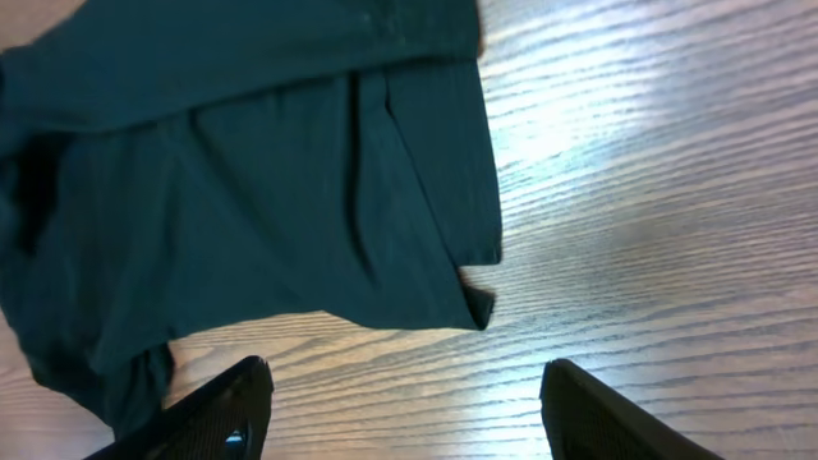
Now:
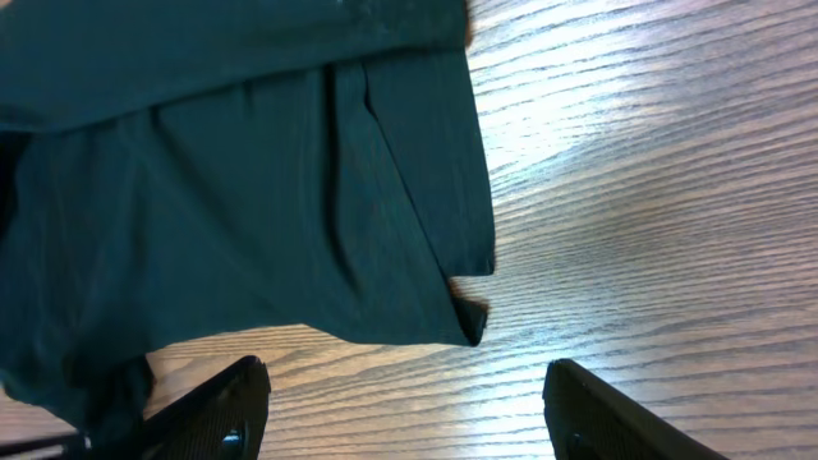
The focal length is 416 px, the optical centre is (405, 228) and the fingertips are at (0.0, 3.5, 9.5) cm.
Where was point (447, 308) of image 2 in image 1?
[457, 295]
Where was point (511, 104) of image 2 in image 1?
[518, 108]
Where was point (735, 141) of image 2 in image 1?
[718, 141]
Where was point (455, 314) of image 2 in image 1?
[464, 301]
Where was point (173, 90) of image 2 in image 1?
[211, 94]
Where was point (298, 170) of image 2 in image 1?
[323, 168]
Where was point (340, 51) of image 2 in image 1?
[365, 60]
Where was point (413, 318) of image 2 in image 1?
[425, 305]
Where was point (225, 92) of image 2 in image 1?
[258, 96]
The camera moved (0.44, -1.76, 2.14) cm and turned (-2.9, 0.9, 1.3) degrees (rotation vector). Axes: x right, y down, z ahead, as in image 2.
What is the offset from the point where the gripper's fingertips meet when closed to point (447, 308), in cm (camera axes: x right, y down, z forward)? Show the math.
Same point in image 1: (457, 295)
Lens distortion: small
Corrected for the turn = (457, 295) rotated by (2.9, -0.9, -1.3) degrees = (451, 272)
Shift in y = 272 - 308 = -36 px
Pixels from centre = 272 - 228 = 44 px
Depth = (focal length * move down - pixels from centre * move ahead) / shift = (416 * (-1.76) - 44 * 2.14) / (-36) = (-732.16 - 94.16) / (-36) = -826.32 / (-36) = 23.0 cm
Right of the camera = (x - centre x) * depth / focal length = (447 - 405) * 23.0 / 416 = 2.3 cm
Down from the camera = (y - centre y) * depth / focal length = (308 - 228) * 23.0 / 416 = 4.4 cm
From the fingertips = (right, down, depth) - fingertips = (2.3, 4.4, 23.0) - (0.0, 3.5, 9.5) = (2.3, 0.9, 13.5) cm
Between the fingers? no
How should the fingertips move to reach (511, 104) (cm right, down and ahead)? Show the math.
Same point in image 1: (518, 108)
Lens distortion: small
Corrected for the turn = (518, 108) rotated by (2.9, -0.9, -1.3) degrees = (510, 83)
Shift in y = 83 - 104 = -21 px
Pixels from centre = 83 - 228 = -145 px
Depth = (focal length * move down - pixels from centre * move ahead) / shift = (416 * (-1.76) - (-145) * 2.14) / (-21) = (-732.16 - (-310.3)) / (-21) = -421.86 / (-21) = 20.1 cm
Right of the camera = (x - centre x) * depth / focal length = (511 - 405) * 20.1 / 416 = 5.1 cm
Down from the camera = (y - centre y) * depth / focal length = (104 - 228) * 20.1 / 416 = -6.0 cm
From the fingertips = (right, down, depth) - fingertips = (5.1, -6.0, 20.1) - (0.0, 3.5, 9.5) = (5.1, -9.5, 10.6) cm
Between the fingers? no
